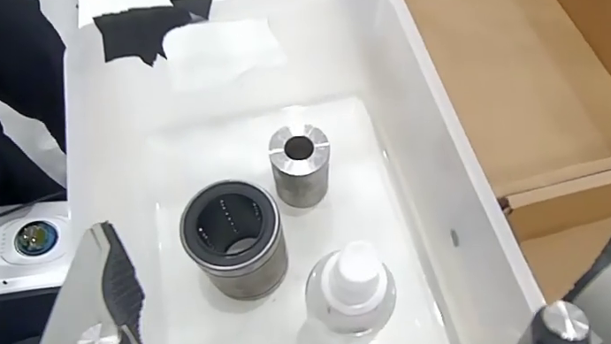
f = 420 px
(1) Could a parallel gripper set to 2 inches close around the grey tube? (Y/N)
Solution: Y
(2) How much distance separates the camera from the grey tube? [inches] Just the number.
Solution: 10.0
